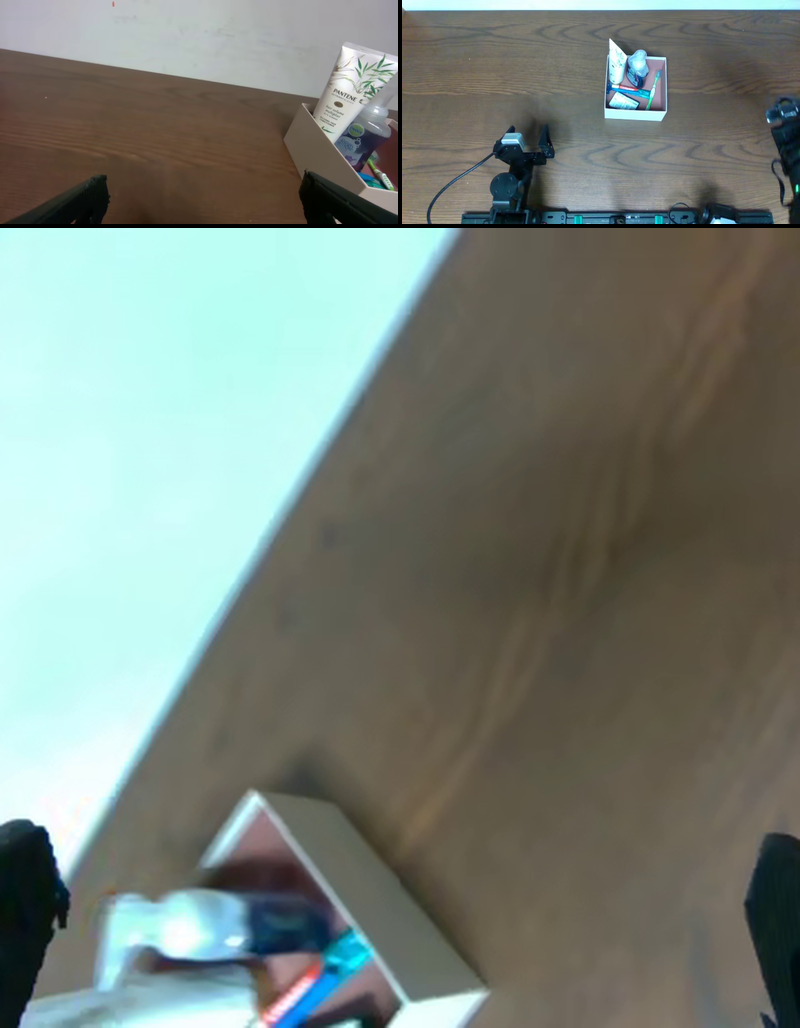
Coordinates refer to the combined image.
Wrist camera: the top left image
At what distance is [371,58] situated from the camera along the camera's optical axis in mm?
278

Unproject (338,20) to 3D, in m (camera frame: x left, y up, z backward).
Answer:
(-0.368, 0.246, -0.533)

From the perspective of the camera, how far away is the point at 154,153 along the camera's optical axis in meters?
0.333

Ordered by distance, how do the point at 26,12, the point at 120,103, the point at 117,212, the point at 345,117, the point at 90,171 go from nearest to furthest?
1. the point at 117,212
2. the point at 90,171
3. the point at 345,117
4. the point at 120,103
5. the point at 26,12

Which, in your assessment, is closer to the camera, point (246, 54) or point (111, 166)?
point (111, 166)

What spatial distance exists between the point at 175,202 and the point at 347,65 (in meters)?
0.314

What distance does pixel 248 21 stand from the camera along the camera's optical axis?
1.743ft

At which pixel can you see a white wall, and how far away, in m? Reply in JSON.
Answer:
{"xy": [186, 31], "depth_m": 0.543}

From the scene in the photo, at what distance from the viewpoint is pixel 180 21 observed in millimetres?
529

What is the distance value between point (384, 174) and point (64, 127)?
575mm

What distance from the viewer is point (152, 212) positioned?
249 mm

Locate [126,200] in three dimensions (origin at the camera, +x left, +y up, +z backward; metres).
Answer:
(0.095, -0.112, -0.257)

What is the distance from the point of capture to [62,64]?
0.549 m

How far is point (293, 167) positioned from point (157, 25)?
1.531 feet

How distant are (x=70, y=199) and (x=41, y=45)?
0.666 m

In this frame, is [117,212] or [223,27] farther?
[223,27]

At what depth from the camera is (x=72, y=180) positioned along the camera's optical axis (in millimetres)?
267

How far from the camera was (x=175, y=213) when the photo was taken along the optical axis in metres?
0.253
